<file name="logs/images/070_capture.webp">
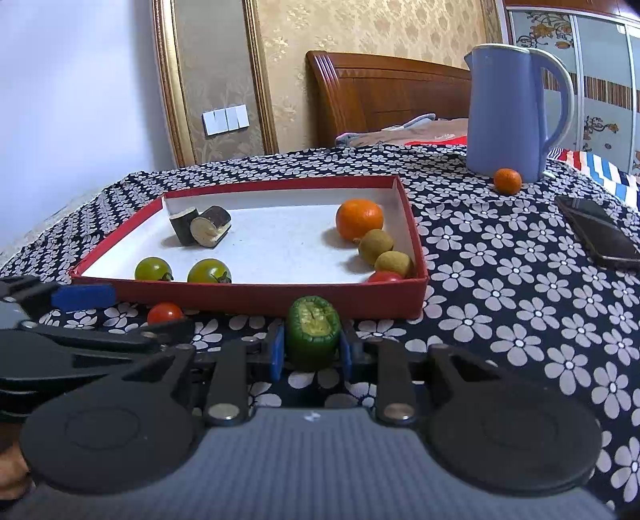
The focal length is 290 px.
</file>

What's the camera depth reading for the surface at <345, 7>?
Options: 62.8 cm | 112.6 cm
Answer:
112.6 cm
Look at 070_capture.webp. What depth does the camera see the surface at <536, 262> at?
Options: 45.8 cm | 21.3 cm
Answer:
21.3 cm
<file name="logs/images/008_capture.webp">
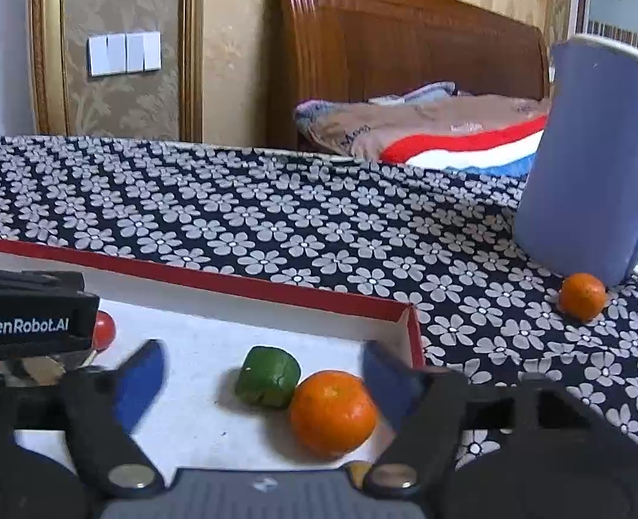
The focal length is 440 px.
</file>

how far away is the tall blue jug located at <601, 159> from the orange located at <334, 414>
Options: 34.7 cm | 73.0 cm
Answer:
34.7 cm
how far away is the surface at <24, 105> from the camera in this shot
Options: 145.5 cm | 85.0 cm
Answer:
85.0 cm
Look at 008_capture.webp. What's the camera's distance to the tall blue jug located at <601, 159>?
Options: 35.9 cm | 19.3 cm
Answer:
35.9 cm
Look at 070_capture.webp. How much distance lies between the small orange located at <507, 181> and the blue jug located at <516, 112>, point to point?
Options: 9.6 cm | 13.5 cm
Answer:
13.5 cm
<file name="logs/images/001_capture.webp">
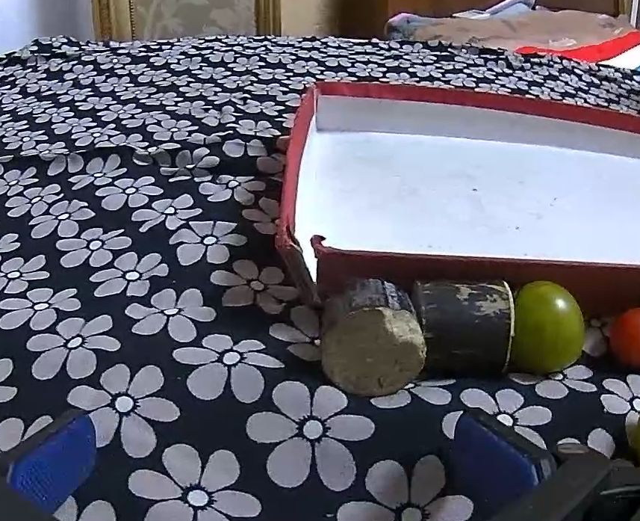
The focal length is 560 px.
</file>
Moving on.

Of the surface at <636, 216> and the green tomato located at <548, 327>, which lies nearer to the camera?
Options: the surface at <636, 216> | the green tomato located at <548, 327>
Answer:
the green tomato located at <548, 327>
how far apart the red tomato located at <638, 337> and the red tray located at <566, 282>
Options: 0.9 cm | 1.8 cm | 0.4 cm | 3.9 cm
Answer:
3.9 cm
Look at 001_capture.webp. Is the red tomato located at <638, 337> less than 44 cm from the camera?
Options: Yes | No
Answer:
Yes
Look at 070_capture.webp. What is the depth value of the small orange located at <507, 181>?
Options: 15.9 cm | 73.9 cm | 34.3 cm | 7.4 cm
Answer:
34.3 cm
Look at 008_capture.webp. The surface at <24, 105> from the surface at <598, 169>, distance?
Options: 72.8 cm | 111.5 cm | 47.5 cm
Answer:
111.5 cm
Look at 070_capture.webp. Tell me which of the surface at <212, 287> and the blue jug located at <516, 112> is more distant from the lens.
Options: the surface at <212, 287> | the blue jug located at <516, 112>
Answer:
the blue jug located at <516, 112>
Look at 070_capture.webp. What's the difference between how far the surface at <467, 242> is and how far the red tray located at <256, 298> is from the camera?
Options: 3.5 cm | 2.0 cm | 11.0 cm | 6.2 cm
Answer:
6.2 cm
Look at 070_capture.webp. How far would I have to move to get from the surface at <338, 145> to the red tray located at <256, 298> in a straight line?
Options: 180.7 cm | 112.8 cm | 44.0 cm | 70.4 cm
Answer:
112.8 cm
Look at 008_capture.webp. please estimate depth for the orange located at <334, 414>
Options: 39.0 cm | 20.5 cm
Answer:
20.5 cm
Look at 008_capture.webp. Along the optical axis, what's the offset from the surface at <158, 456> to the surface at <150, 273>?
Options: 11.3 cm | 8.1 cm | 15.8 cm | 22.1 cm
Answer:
8.1 cm
